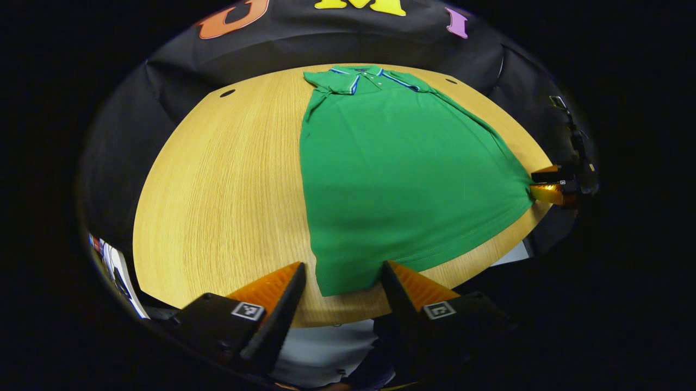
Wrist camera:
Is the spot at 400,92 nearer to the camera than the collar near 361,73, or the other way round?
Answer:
the spot at 400,92
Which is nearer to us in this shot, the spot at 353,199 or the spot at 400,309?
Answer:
the spot at 400,309
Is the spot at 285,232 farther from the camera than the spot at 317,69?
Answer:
no
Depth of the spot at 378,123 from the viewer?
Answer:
22.9 cm
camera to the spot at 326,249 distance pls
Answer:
14.3 cm
